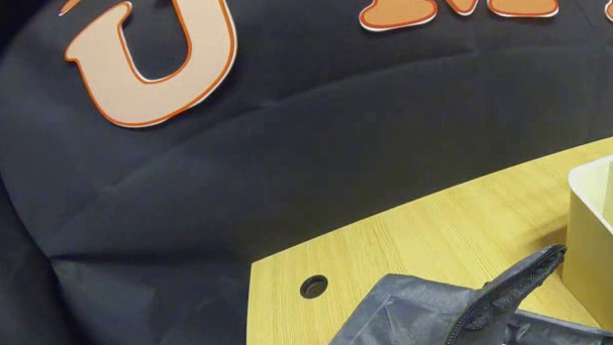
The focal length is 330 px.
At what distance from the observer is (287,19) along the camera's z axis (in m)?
0.47

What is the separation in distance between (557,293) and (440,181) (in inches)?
15.29

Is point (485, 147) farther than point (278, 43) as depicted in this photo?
Yes

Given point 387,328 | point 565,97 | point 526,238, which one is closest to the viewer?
point 387,328

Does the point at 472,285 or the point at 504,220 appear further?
the point at 504,220

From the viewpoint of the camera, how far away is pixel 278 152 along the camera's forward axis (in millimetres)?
609

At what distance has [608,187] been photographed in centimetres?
30.2

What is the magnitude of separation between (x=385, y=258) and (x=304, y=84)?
1.311ft

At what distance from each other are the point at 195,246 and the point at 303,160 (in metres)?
0.33

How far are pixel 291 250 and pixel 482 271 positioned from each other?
44.1cm

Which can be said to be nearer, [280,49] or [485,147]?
[280,49]

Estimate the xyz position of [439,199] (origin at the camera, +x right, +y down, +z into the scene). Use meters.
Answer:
(0.297, 0.063, 0.677)

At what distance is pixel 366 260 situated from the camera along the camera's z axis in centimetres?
60.9

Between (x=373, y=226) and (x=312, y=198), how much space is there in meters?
0.15

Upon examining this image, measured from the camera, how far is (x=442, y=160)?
653 millimetres

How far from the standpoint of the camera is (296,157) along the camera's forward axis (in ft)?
2.03

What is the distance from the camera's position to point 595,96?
566 mm

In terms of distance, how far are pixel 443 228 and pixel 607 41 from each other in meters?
0.69

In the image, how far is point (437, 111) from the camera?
58.6cm

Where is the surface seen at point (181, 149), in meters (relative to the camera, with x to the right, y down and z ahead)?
(-0.238, -0.060, 0.576)

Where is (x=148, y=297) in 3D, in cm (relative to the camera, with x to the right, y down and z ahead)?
(-43.8, 31.2, 71.7)

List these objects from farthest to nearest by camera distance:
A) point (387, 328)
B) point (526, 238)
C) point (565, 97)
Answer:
point (565, 97) > point (526, 238) > point (387, 328)

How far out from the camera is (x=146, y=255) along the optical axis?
68.9 centimetres
